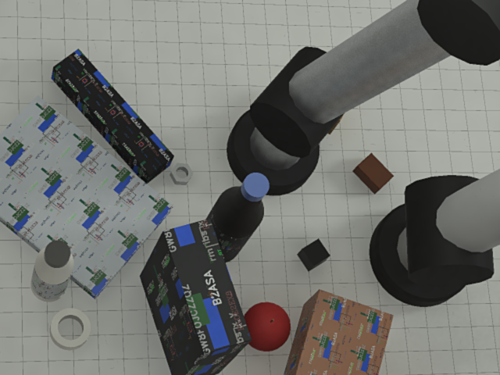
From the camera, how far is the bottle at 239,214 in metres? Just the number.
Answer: 1.58
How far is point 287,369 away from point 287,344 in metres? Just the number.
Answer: 0.04
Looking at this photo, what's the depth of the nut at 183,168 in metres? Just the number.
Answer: 1.76
